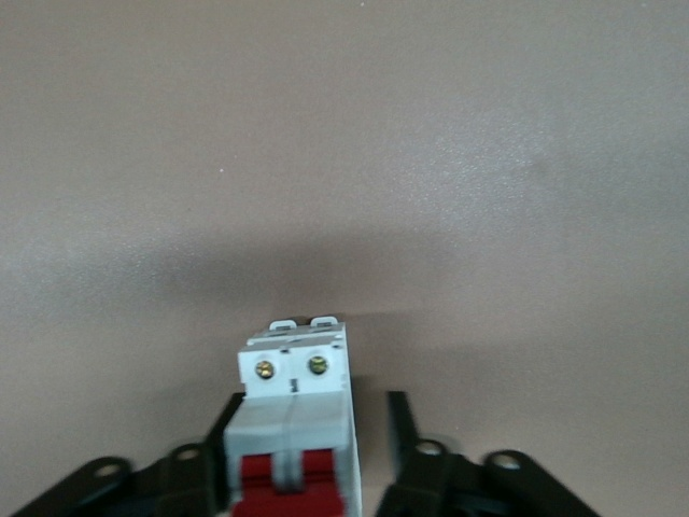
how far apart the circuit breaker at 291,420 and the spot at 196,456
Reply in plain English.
Going straight from the circuit breaker at 291,420 to the spot at 196,456 covers 1.1 in.
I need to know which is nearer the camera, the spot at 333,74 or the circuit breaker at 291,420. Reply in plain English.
Of the spot at 333,74 and the circuit breaker at 291,420, the shallower in depth is the circuit breaker at 291,420.
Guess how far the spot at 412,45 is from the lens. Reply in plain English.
The depth of the spot at 412,45 is 6.7 in.
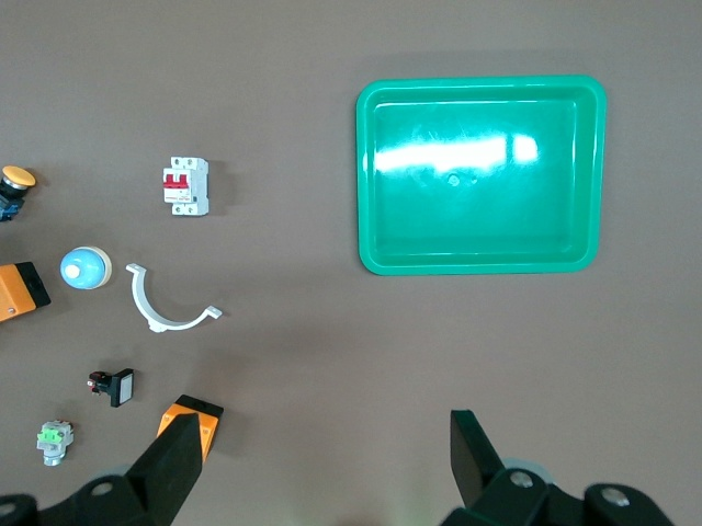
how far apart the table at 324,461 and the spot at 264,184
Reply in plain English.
Going straight from the table at 324,461 to the spot at 264,184 covers 17.5 in.
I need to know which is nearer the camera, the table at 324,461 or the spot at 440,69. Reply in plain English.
Of the table at 324,461 and the spot at 440,69, the shallower in depth is the spot at 440,69.
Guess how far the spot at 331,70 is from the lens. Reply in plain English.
The depth of the spot at 331,70 is 23.1 in.
